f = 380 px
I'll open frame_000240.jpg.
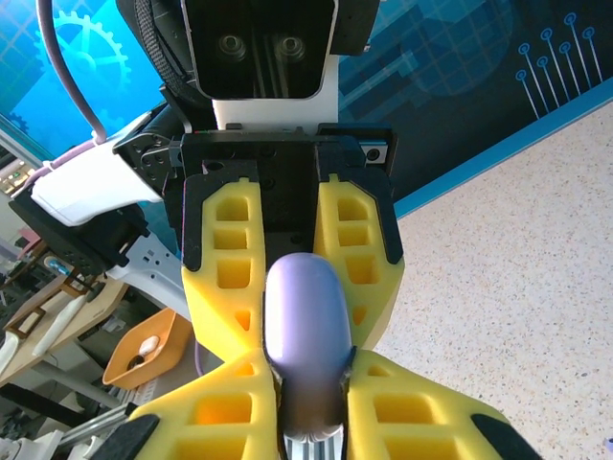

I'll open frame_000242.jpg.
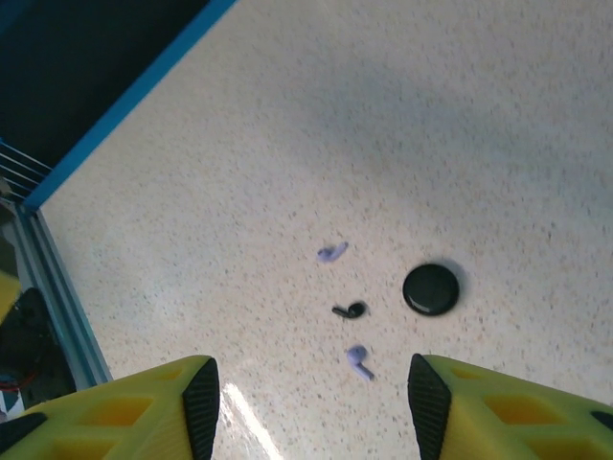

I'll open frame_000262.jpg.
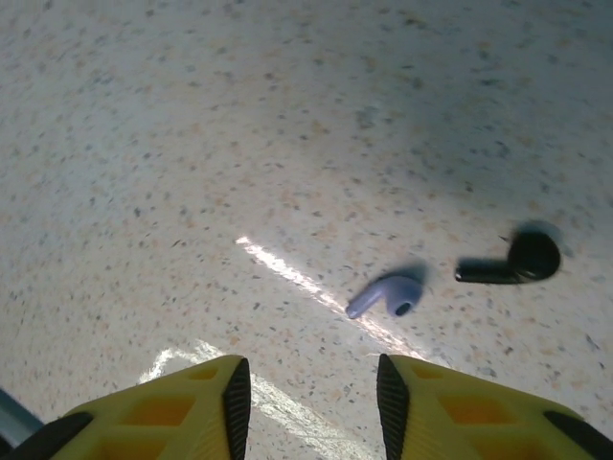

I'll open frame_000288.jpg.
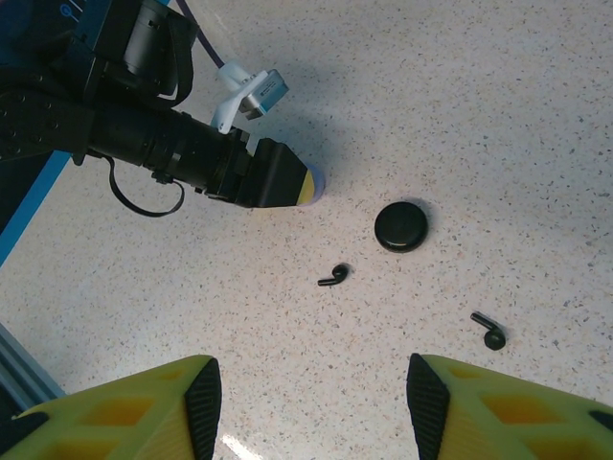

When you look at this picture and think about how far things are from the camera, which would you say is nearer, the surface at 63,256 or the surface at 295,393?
the surface at 295,393
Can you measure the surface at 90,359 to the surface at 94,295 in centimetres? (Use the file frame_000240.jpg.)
roughly 159.0cm
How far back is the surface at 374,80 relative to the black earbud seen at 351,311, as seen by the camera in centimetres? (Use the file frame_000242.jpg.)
roughly 10.1cm
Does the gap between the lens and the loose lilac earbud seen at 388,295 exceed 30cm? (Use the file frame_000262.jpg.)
nope
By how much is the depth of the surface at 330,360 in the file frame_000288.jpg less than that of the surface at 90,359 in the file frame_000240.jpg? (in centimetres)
261.7cm
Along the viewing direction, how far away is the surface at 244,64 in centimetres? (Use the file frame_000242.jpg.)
roughly 56.9cm
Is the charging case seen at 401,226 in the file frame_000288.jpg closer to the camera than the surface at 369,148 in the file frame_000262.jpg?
nope
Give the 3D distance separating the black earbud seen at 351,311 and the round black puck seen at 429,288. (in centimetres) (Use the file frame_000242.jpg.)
roughly 7.7cm
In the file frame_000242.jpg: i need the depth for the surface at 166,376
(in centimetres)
roughly 7.8cm
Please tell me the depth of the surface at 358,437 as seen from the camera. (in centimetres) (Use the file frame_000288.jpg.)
roughly 31.2cm
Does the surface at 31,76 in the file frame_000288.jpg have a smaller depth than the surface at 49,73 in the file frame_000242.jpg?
yep
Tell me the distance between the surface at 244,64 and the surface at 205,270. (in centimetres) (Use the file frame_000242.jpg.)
roughly 32.4cm
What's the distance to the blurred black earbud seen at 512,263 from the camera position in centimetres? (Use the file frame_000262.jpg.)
roughly 12.2cm
